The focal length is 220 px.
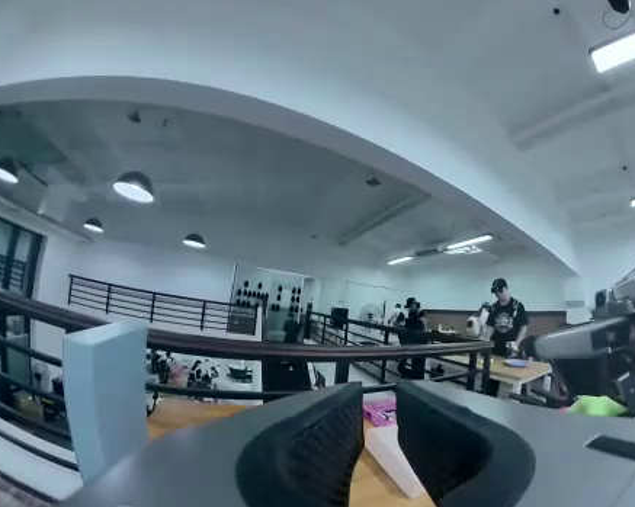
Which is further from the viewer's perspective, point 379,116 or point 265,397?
point 379,116

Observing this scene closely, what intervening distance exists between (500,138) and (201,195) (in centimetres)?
580.8

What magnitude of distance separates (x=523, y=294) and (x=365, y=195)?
13.910 ft

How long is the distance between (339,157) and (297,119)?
2.350 m

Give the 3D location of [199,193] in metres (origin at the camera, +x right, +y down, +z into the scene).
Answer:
(-2.758, -1.388, 5.061)

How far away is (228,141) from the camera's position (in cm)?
336.3

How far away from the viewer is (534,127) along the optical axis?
164.8cm

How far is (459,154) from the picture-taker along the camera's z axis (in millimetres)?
1535

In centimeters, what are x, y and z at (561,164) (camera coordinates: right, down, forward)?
(339.3, -146.3, 187.1)

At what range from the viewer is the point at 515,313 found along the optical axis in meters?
1.841

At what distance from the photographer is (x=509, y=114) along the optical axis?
1.792 meters

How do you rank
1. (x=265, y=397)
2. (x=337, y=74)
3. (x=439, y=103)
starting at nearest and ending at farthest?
(x=265, y=397)
(x=337, y=74)
(x=439, y=103)

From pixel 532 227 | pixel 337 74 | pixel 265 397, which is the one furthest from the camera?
pixel 532 227

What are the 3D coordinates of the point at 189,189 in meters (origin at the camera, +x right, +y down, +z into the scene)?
(-2.947, -1.464, 4.915)

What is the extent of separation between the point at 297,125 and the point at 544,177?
373.9 cm

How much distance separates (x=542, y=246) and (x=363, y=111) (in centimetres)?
264.2

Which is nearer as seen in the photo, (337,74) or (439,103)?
(337,74)

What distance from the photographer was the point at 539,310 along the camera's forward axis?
9.990 ft

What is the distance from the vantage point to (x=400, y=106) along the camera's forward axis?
55.24 inches

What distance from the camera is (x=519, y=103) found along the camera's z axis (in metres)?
1.617

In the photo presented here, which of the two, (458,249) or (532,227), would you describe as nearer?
(532,227)

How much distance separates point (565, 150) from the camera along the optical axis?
5.441ft

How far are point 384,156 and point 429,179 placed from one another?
39.5 cm
